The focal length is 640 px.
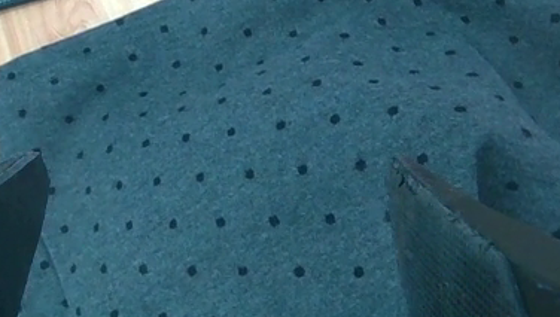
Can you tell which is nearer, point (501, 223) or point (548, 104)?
point (501, 223)

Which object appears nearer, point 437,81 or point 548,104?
point 437,81

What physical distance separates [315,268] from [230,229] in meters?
0.038

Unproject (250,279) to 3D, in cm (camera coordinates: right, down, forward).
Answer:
(-1.1, 4.5, 24.9)

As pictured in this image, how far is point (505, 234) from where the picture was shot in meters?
0.100

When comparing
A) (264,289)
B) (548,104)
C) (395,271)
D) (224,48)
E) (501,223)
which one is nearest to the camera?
(501,223)

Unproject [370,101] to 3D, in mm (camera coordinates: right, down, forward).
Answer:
(33, -22, 242)

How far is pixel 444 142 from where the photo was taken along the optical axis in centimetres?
22.3

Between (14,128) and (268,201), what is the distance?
0.146m

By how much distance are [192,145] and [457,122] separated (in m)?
0.111

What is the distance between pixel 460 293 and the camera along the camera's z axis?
0.342 feet

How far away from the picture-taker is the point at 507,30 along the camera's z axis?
0.928 ft

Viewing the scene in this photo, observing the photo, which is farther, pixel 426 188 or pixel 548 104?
pixel 548 104

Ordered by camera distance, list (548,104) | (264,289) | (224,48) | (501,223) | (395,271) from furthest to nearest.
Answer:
(224,48) → (548,104) → (264,289) → (395,271) → (501,223)

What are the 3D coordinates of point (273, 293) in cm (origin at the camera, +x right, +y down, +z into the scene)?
(-0.3, 4.9, 24.5)

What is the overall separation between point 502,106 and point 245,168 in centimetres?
9.9

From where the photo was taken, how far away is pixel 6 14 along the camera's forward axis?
1.140ft

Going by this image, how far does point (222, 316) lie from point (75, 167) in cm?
11.4

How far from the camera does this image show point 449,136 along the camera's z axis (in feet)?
0.729

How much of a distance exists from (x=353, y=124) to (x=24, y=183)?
0.136m

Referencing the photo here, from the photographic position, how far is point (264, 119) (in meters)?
0.262

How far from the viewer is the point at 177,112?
0.958 ft

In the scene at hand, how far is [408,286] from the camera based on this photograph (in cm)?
13.6
